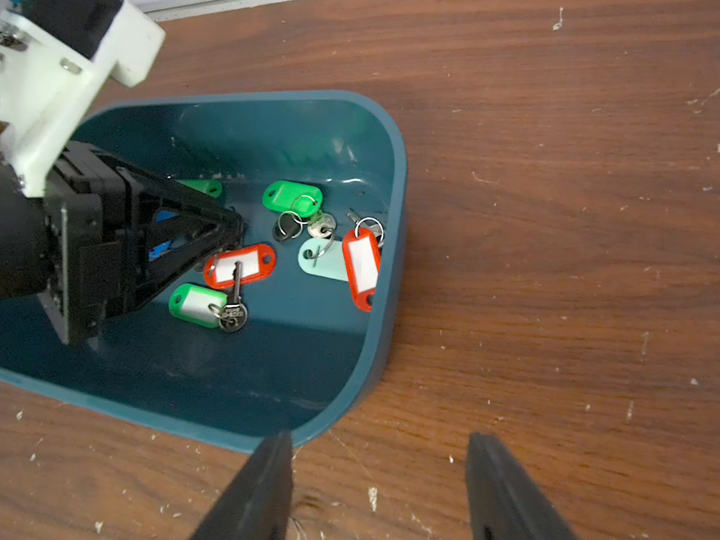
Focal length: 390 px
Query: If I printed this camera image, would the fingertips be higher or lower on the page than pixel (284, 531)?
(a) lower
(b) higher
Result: (b)
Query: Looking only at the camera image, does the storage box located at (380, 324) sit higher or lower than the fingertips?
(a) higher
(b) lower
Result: (a)
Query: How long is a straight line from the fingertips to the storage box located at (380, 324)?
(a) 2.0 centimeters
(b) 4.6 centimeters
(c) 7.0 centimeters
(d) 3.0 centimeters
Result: (c)
